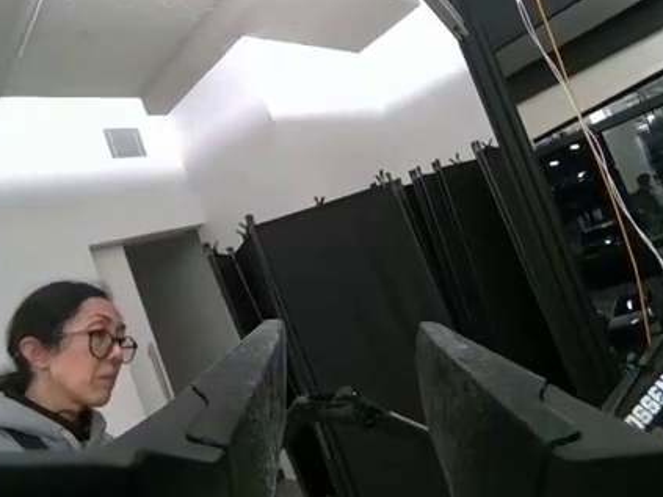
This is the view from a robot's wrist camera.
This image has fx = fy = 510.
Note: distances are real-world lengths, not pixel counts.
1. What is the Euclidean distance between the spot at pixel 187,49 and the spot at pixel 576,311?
About 3.32 m
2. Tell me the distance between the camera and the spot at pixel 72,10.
About 2.68 m
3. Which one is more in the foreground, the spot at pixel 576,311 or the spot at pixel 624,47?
The spot at pixel 576,311
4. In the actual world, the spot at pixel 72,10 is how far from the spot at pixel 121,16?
About 0.28 m
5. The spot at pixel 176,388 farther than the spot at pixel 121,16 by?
About 0.64 m
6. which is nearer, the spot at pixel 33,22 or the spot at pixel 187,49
The spot at pixel 33,22
